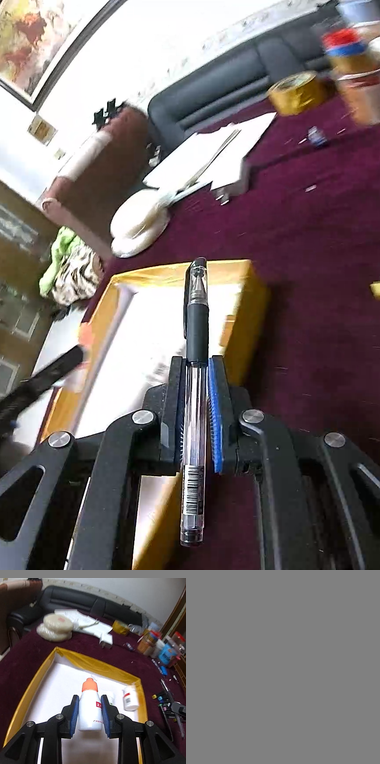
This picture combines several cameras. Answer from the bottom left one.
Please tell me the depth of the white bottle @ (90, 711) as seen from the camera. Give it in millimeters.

93 mm.

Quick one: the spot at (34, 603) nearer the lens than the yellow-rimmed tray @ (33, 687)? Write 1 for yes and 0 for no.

0

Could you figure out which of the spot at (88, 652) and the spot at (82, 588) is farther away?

The spot at (82, 588).

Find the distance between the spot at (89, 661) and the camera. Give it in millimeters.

231 mm.

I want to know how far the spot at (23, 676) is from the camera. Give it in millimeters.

175 mm.

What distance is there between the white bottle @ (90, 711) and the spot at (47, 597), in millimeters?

1579 mm.

